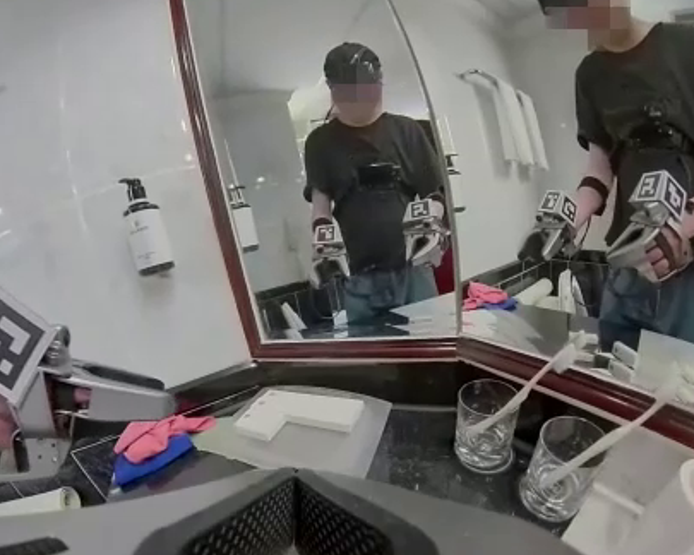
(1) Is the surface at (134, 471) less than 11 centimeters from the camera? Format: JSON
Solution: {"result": false}
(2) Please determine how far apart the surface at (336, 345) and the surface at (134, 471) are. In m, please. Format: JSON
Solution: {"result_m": 0.429}
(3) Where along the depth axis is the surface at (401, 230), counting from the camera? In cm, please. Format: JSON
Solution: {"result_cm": 38.0}
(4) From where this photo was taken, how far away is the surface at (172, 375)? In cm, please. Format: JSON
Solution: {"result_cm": 40.7}
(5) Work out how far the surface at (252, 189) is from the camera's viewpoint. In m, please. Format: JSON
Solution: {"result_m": 0.432}
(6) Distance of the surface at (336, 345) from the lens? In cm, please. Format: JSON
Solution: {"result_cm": 43.7}
